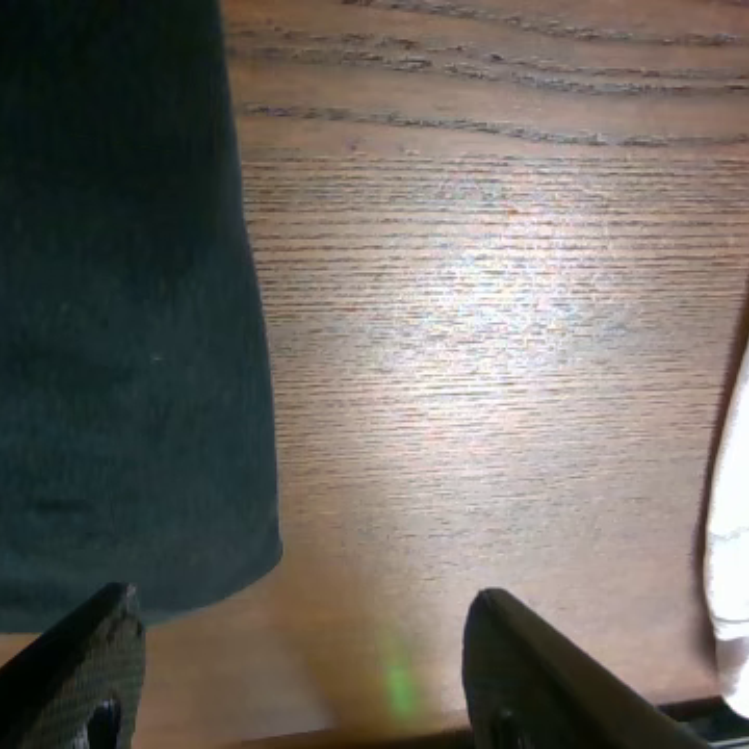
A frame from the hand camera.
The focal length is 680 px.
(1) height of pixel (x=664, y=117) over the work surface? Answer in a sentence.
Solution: Its height is 0.000 meters.
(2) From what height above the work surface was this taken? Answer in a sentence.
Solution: It's 0.131 meters up.
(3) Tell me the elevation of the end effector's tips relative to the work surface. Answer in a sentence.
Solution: The drop is 0.081 meters.
